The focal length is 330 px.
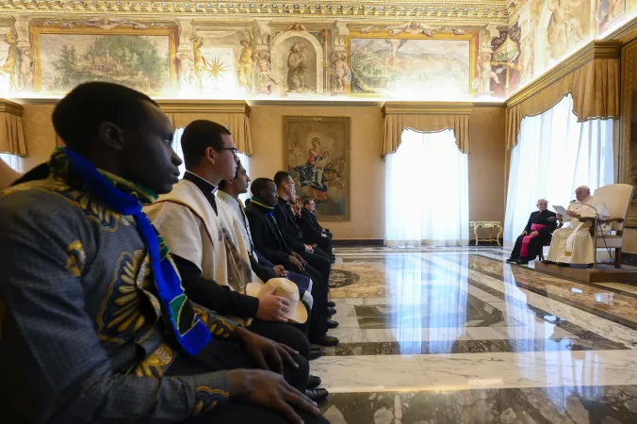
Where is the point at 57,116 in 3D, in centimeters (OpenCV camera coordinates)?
(-60, -22, 76)

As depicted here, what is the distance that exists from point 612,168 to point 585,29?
8.98 feet

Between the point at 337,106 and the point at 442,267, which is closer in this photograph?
the point at 442,267

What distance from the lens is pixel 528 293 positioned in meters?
3.75

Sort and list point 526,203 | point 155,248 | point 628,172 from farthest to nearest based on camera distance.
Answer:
point 526,203
point 628,172
point 155,248

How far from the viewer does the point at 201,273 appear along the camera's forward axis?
4.15 ft

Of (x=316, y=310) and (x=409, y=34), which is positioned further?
(x=409, y=34)

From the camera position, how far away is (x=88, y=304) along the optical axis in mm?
698

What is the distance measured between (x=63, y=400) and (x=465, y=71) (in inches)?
408

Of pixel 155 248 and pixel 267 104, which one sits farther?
pixel 267 104

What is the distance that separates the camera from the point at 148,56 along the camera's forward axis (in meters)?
8.85

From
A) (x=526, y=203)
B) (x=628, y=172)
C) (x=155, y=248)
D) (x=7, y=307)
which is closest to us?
(x=7, y=307)

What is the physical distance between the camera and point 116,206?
779mm

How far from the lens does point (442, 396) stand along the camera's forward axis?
65.1 inches

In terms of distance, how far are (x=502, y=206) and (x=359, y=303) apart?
7515mm

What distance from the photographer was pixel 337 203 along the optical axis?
29.9 feet

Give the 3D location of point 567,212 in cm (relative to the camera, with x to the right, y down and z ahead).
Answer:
(364, 1, 485)

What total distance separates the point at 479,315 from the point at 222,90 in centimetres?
829

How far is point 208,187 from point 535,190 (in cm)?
814

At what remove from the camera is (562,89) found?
6598mm

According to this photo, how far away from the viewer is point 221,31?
349 inches

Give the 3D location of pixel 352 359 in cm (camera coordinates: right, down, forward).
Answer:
(22, 93, 210)

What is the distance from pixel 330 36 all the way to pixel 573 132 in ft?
20.1
